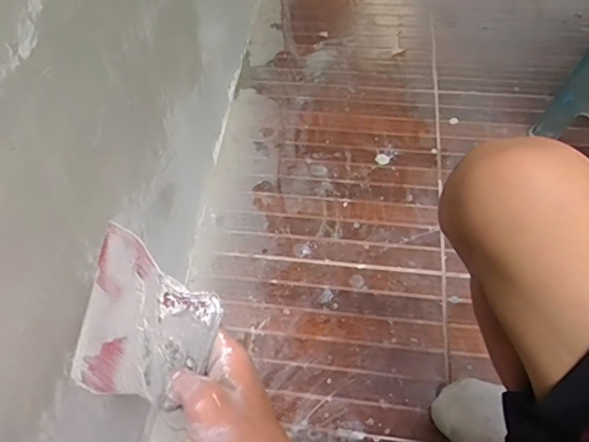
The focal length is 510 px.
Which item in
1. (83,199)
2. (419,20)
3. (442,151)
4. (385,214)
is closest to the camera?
(83,199)

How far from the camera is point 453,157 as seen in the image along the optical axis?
2.839 feet

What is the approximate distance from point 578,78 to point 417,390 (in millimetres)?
574

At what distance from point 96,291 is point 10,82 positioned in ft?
0.52

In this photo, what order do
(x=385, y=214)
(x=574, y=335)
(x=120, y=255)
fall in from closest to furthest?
(x=574, y=335) < (x=120, y=255) < (x=385, y=214)

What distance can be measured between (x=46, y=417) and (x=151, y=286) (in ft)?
0.57

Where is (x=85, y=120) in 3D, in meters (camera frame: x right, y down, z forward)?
(-0.188, -0.091, 0.458)

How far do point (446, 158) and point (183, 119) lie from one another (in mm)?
449

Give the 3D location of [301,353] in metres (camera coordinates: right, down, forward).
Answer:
(0.010, 0.178, 0.684)

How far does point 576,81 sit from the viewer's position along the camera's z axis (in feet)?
2.71

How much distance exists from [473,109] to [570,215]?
2.245ft

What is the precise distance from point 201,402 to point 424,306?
1.575 ft

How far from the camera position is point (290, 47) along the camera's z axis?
1.06 m

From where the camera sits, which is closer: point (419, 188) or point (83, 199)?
point (83, 199)

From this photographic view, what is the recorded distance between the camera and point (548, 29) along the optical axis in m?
1.06

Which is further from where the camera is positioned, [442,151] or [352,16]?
[352,16]

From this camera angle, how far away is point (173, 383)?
1.025 feet

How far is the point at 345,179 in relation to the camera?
0.86 metres

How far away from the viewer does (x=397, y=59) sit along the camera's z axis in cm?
103.4

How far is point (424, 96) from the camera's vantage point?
960 mm

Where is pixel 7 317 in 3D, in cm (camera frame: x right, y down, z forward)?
(-20.6, 6.9, 36.4)

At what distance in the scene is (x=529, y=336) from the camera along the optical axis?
337 millimetres

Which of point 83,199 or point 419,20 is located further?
point 419,20
